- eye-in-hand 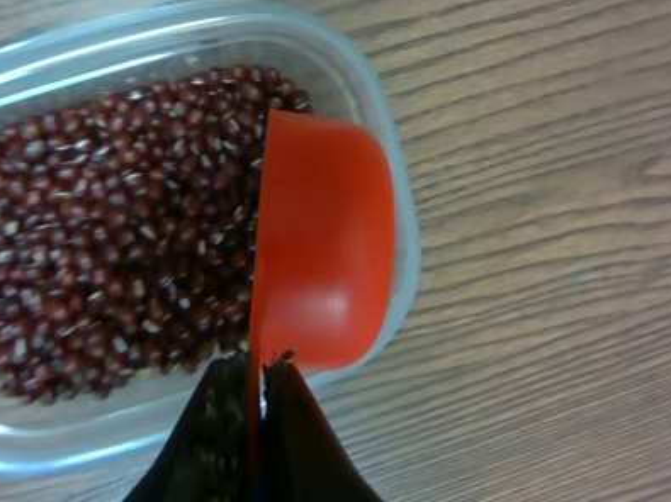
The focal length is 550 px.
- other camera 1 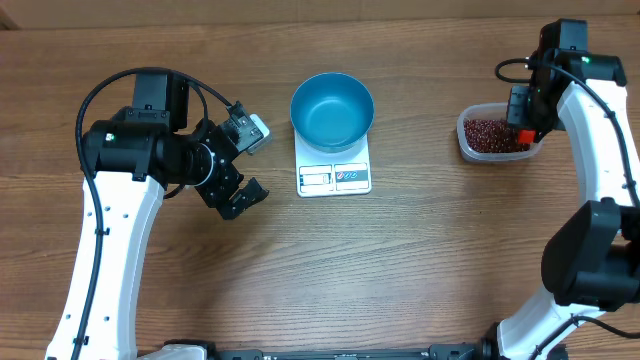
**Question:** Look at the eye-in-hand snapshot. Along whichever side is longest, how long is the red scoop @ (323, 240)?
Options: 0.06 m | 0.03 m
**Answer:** 0.06 m

